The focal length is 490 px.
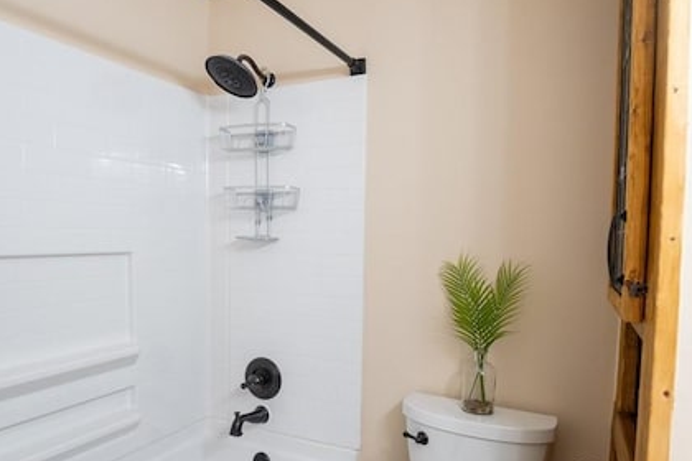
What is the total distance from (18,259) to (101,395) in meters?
0.56

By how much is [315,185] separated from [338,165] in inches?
4.8

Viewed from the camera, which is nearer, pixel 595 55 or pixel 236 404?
pixel 595 55

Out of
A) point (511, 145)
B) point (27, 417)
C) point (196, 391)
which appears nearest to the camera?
point (27, 417)

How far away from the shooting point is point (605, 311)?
5.21ft

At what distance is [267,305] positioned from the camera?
203 cm

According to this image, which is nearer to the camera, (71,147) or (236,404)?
(71,147)

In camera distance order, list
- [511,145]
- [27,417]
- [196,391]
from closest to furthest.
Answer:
[27,417] < [511,145] < [196,391]

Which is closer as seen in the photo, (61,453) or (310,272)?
(61,453)

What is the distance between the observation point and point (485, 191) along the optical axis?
1.74 metres

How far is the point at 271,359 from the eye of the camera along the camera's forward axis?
2.01 meters

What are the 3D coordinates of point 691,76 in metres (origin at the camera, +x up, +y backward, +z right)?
(0.25, -0.87, 0.56)

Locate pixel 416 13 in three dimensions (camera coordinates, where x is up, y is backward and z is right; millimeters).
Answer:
(769, -1847, 242)

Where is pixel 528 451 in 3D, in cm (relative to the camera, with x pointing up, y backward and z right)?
(-68, -150, 55)

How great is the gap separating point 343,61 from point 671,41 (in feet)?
4.00

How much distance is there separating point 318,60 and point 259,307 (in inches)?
40.4

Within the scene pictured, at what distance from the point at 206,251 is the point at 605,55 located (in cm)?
162

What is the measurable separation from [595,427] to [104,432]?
163cm

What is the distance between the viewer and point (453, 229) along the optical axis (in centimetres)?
177

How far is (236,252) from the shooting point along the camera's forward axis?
82.5 inches

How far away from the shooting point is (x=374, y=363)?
1.87 meters

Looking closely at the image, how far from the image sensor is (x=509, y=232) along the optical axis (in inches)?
67.1

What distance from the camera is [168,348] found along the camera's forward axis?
6.33ft
